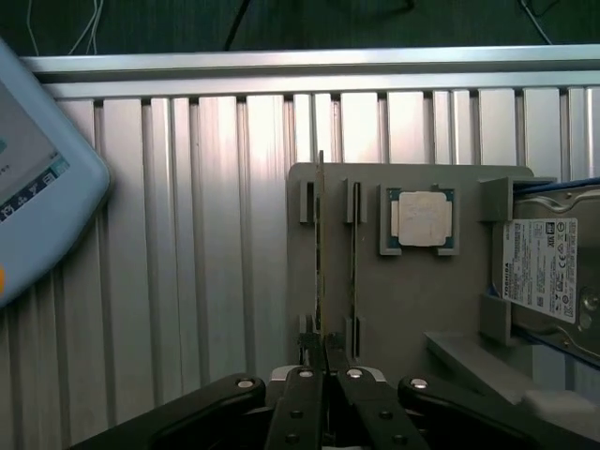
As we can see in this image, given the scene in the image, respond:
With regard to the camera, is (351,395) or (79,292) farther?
(79,292)

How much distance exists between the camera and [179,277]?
30.7 centimetres

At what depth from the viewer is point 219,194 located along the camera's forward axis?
1.010 ft

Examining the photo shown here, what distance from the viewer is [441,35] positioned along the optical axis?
1.137 meters

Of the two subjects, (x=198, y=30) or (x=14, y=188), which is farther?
(x=198, y=30)

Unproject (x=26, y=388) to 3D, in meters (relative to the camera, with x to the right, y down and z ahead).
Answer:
(-0.227, 0.133, 0.305)

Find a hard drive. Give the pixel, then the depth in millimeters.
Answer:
[548, 271], 233 millimeters

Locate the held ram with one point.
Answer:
(319, 243)

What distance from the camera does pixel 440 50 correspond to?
31.2 cm

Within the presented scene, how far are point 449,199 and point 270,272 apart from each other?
15.6 centimetres

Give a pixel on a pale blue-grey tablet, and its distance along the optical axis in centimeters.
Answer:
(37, 197), 27.1 centimeters

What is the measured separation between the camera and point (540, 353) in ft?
1.035

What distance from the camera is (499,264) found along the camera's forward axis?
28.8 centimetres

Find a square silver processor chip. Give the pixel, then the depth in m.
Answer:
[423, 217], 0.290 m

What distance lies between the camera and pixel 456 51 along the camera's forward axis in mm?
312

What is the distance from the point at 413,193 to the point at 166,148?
8.07 inches

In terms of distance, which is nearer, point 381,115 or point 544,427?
point 544,427

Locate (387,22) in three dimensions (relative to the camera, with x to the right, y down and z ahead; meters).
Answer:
(0.274, -0.641, 1.131)

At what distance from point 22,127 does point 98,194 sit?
7.5cm

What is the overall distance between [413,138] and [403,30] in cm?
100.8

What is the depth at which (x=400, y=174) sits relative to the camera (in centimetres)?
30.4
